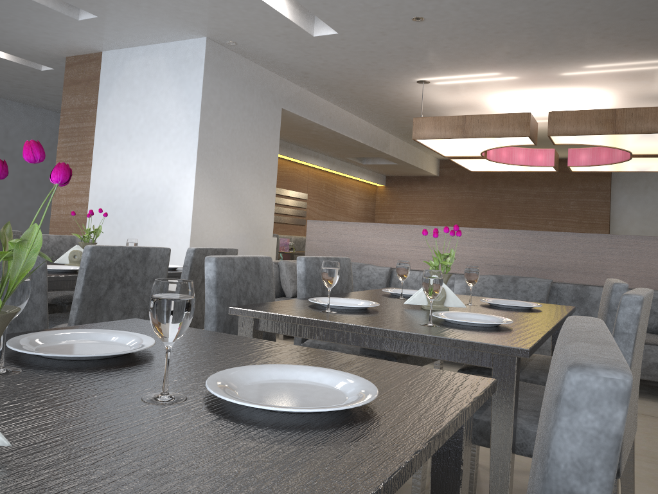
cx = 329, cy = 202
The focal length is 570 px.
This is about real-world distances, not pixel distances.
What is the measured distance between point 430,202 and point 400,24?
6949 millimetres

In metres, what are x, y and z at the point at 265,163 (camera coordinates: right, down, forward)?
(-0.65, -0.39, 5.73)

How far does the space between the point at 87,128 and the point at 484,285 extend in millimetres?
3949

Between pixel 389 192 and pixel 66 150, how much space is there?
22.7 ft

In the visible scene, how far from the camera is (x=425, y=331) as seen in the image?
4.35 ft

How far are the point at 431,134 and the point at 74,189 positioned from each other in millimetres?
3544

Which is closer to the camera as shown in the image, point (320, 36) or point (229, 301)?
point (229, 301)

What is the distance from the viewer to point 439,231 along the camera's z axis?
15.9 feet

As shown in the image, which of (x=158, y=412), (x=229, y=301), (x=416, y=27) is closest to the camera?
(x=158, y=412)

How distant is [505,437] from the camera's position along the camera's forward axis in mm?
1204

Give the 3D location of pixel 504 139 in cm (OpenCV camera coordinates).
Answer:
(170, -61, 548)

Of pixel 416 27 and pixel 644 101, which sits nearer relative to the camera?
pixel 416 27

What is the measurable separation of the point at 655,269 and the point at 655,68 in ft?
6.32

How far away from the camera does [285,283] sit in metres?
4.63

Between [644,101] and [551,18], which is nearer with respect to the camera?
[551,18]

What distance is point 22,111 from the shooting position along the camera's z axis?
27.0 ft

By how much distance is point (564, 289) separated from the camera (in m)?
4.21

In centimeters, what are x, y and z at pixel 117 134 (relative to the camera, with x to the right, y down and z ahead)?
(-197, -63, 530)

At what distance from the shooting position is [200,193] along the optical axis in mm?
4879

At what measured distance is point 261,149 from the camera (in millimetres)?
5666

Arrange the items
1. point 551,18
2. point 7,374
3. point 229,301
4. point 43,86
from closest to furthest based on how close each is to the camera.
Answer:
1. point 7,374
2. point 229,301
3. point 551,18
4. point 43,86

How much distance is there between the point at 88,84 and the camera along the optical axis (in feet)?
18.2

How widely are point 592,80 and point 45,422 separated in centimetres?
574
